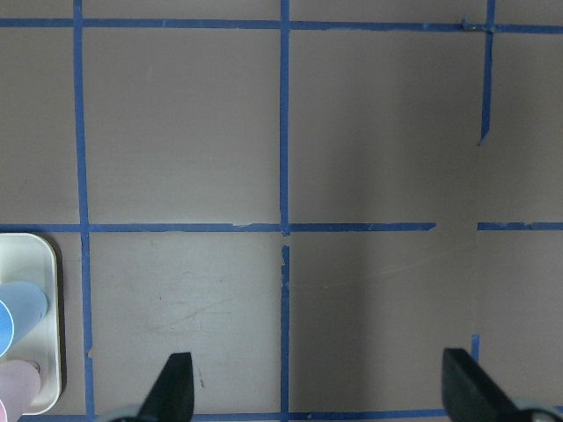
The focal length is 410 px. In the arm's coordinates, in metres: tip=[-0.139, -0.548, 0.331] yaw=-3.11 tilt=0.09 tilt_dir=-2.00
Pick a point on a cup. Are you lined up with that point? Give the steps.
Cup: pixel (22, 299)
Going straight down, the gripper lands at: (285, 251)
Offset right in the image ≈ -0.288 m
Offset up in the image ≈ -0.040 m
Image right, in the arm's axes = (cos(yaw), sin(yaw)) = (cos(-3.11), sin(-3.11)) = (-1.000, -0.032)
Image up, in the arm's axes = (-sin(yaw), cos(yaw)) = (0.032, -1.000)
Move = offset right × image right + offset up × image up = -0.288 × (-1.000, -0.032) + (-0.040) × (0.032, -1.000) = (0.287, 0.049) m
New position = tip + move = (-0.139, -0.548) + (0.287, 0.049) = (0.148, -0.499) m
Distance to move = √(0.287² + 0.049²) = 0.291 m
Lined up (within 0.02 m)? 0.291 ≥ 0.02, so no
